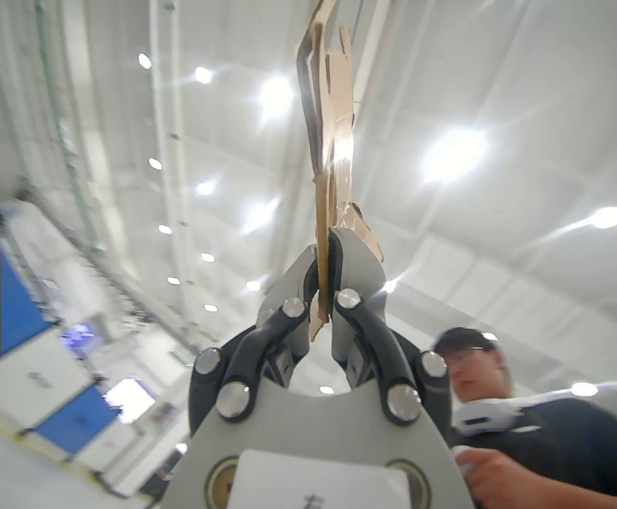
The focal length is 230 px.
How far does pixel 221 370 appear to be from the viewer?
6.8 cm

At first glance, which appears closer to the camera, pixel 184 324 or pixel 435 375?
pixel 435 375

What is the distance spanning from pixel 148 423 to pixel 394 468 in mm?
5675

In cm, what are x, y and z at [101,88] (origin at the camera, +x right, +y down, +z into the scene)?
(-357.7, -251.0, 340.1)

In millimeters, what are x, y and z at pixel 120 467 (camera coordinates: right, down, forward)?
(-3191, 3608, 3146)

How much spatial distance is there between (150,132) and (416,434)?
4844 mm

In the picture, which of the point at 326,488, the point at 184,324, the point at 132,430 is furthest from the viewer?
the point at 184,324

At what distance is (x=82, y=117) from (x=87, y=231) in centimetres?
224.0

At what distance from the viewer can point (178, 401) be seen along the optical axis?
4044mm

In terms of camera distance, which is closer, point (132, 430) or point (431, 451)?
point (431, 451)

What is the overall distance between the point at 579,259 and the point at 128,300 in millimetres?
7541

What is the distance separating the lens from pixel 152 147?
12.101 feet

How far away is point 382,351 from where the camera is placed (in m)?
0.068

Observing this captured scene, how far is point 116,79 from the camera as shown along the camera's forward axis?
328.6cm

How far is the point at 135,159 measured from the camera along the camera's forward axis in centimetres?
390.6

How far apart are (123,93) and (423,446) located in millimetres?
5175

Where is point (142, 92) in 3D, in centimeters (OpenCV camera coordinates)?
(-272.0, -229.3, 331.0)

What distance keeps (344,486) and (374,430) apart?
0.042 ft

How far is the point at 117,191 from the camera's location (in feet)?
14.338

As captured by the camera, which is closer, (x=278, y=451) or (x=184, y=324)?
(x=278, y=451)

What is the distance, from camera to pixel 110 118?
3.642 metres

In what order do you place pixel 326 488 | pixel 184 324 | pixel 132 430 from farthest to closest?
pixel 184 324
pixel 132 430
pixel 326 488

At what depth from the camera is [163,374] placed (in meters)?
4.616
